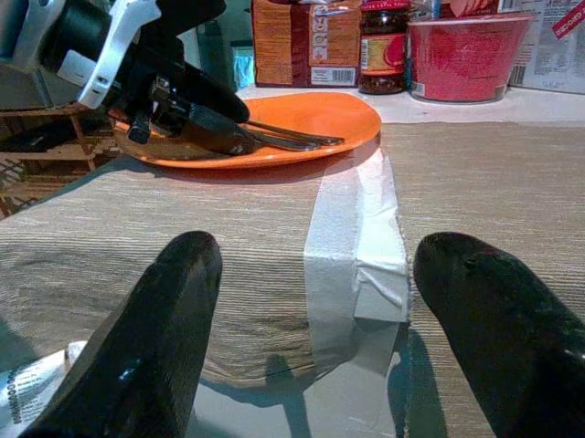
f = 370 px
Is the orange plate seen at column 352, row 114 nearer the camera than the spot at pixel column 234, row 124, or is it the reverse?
The spot at pixel column 234, row 124.

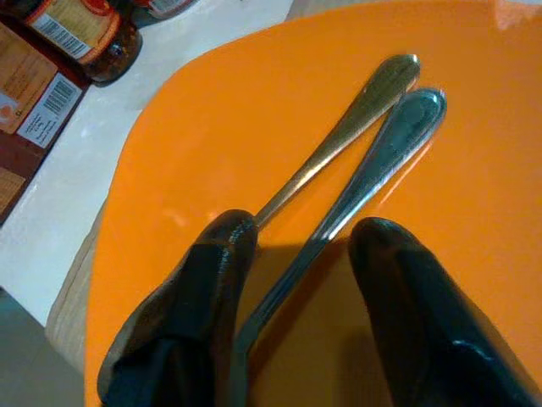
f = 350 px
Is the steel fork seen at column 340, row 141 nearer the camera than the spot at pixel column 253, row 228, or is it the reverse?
The spot at pixel column 253, row 228.

